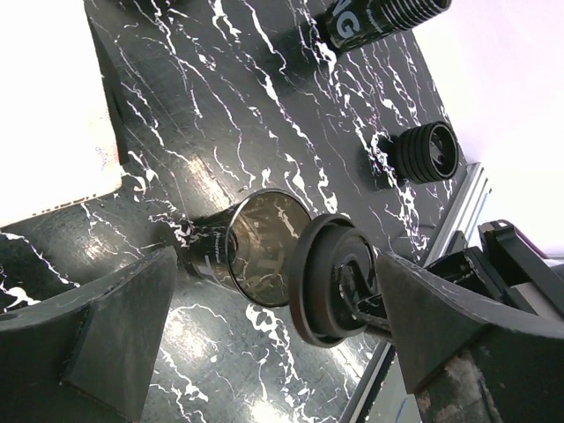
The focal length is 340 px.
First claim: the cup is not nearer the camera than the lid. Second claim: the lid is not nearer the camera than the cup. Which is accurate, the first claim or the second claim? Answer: the first claim
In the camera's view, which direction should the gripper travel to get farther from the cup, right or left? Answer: right
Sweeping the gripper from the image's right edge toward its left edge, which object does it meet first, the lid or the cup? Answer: the lid
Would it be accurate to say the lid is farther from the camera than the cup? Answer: no
